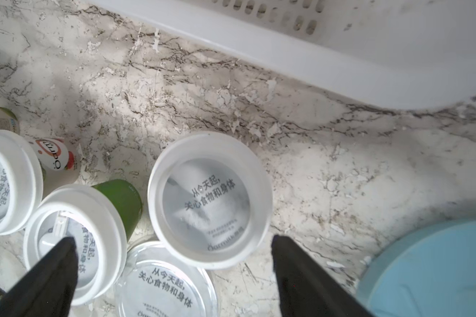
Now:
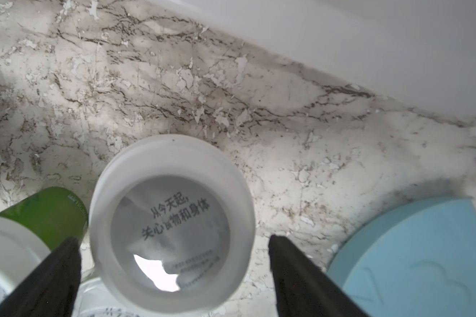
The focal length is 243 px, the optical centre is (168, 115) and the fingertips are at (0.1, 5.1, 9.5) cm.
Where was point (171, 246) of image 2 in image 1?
[206, 217]
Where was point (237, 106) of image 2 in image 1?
[267, 120]
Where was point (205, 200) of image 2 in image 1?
[232, 180]
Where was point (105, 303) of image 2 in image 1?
[156, 259]
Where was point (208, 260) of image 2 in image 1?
[234, 227]
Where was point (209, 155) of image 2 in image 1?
[237, 147]
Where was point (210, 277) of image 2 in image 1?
[234, 241]
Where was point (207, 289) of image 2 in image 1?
[230, 250]
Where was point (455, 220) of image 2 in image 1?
out of view
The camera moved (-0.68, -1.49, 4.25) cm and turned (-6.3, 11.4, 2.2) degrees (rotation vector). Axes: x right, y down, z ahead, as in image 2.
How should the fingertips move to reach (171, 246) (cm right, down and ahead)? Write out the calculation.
In image 1: (206, 217)
Lens distortion: small
Without the rotation = (206, 217) rotated by (6.3, -11.4, -2.2) degrees = (160, 185)
Shift in y = 185 - 246 = -61 px
Pixels from centre = 185 - 115 = 70 px
Depth = (focal length * move down - pixels from centre * move ahead) / shift = (243 * (-1.49) - 70 * 4.25) / (-61) = (-362.07 - 297.5) / (-61) = -659.57 / (-61) = 10.8 cm
Right of the camera ~ 0.1 cm
Down from the camera ~ 5.4 cm
From the fingertips = (right, down, depth) - fingertips = (0.1, 5.4, 10.8) - (0.1, 5.1, 9.5) = (0.0, 0.3, 1.3) cm
Between the fingers? maybe
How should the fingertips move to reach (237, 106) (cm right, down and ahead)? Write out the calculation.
In image 1: (267, 120)
Lens distortion: small
Without the rotation = (267, 120) rotated by (6.3, -11.4, -2.2) degrees = (214, 91)
Shift in x = 214 - 237 = -23 px
Pixels from centre = 214 - 168 = 46 px
Depth = (focal length * move right - pixels from centre * move ahead) / shift = (243 * (-0.68) - 46 * 4.25) / (-23) = (-165.24 - 195.5) / (-23) = -360.74 / (-23) = 15.7 cm
Right of the camera = (x - centre x) * depth / focal length = (237 - 168) * 15.7 / 243 = 4.5 cm
Down from the camera = (y - centre y) * depth / focal length = (106 - 115) * 15.7 / 243 = -0.6 cm
From the fingertips = (right, down, depth) - fingertips = (4.5, -0.6, 15.7) - (0.1, 5.1, 9.5) = (4.4, -5.7, 6.2) cm
Between the fingers? no
